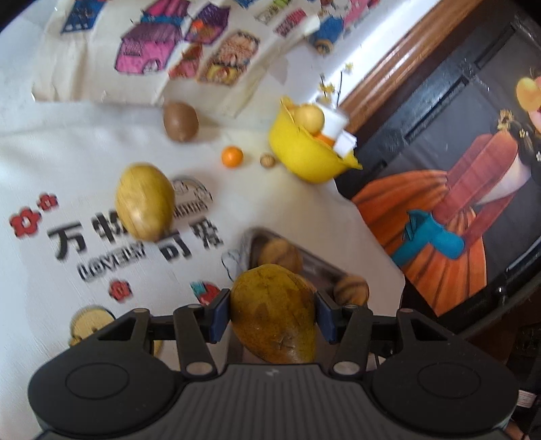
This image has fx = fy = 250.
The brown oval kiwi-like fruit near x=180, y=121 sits 0.303 metres from the camera.
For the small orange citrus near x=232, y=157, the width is 0.035 metres.
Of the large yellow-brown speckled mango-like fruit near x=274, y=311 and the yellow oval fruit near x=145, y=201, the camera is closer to the large yellow-brown speckled mango-like fruit.
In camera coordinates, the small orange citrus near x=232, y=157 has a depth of 0.358 metres.
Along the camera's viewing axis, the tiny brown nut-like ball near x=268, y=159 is 0.438 metres out.
